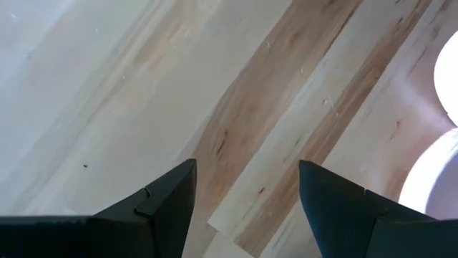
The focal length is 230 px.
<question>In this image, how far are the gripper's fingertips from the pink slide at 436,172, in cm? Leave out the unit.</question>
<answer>13</answer>
